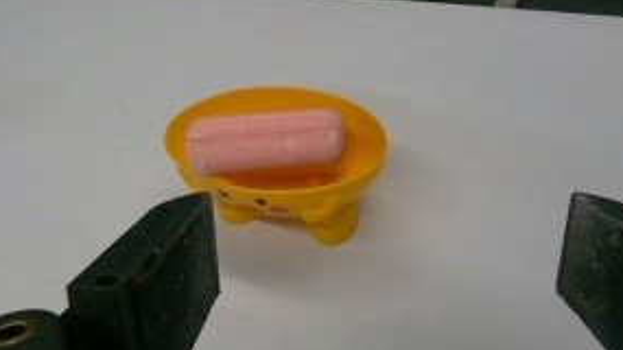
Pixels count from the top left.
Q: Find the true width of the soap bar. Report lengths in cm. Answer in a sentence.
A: I'd put it at 2.6 centimetres.
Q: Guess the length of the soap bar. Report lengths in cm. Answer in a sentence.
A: That's around 7.3 centimetres.
